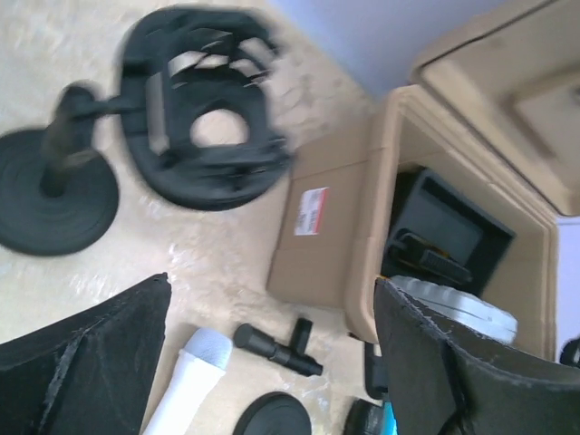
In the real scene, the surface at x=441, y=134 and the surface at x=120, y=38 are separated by 34.8 centimetres, point to point.
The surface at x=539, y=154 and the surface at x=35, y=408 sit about 60.1 centimetres from each other.
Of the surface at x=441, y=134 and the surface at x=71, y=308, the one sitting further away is the surface at x=441, y=134.
